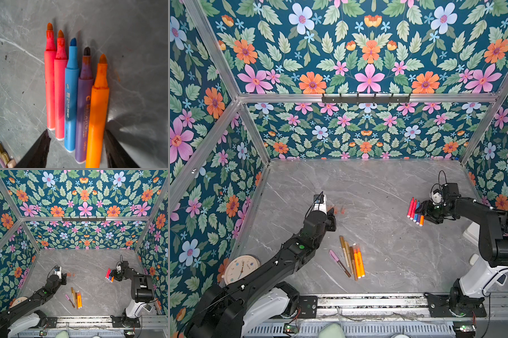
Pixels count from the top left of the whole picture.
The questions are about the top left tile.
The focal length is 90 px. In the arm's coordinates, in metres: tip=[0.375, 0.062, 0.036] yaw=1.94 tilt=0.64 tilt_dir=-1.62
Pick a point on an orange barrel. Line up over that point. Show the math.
Orange barrel: pixel (98, 116)
Where the gripper would land: (78, 130)
Offset right in the image ≈ 0.020 m
Offset up in the image ≈ 0.022 m
Image right, in the arm's axes = (cos(yaw), sin(yaw)) = (cos(1.94), sin(1.94)) = (-0.361, 0.933)
Image up, in the arm's axes = (-sin(yaw), cos(yaw)) = (-0.933, -0.361)
Move = offset right * image right + offset up * image up = 0.020 * (-0.361, 0.933) + 0.022 * (-0.933, -0.361) = (-0.028, 0.011) m
Goal = tip + move = (0.375, 0.062) + (-0.028, 0.011) = (0.347, 0.073) m
Length of the move = sqrt((-0.028)^2 + 0.011^2) = 0.030 m
Lined up already (within 0.02 m)? 0.030 >= 0.02, so no
